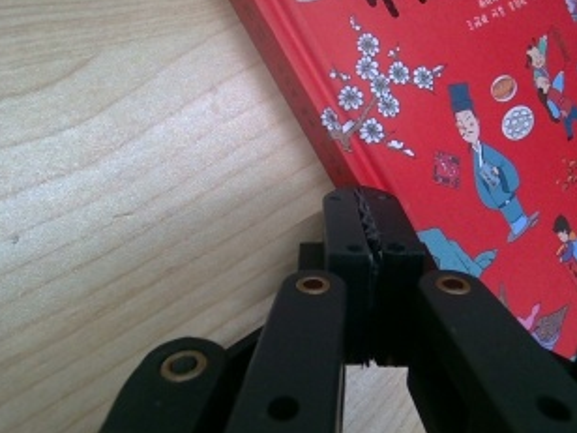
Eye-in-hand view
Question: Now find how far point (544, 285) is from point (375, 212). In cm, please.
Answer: Roughly 6.5 cm in a straight line.

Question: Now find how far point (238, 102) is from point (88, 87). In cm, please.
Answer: Roughly 3.4 cm in a straight line.

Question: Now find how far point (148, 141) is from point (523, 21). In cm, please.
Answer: Roughly 12.6 cm in a straight line.

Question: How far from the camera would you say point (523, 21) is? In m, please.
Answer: Roughly 0.131 m.

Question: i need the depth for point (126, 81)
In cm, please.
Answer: About 9.7 cm from the camera.

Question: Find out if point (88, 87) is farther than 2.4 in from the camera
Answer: yes

